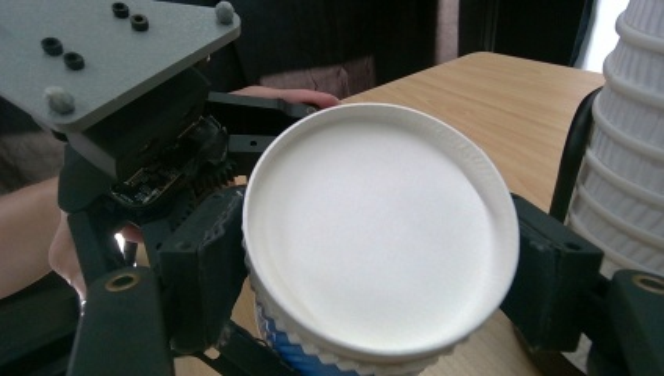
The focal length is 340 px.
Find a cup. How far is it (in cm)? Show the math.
Pixel: (376, 235)
Edge pixels: (245, 239), (519, 239)
Size in pixels = 519 − 245 = 274 px
Actual size ≈ 6.0 cm
Depth = focal length × actual size ÷ size in pixels = 340 × 6.0 ÷ 274 = 7.4 cm
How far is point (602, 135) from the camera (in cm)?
12.1
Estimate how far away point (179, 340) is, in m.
0.069
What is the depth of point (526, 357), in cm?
18.3
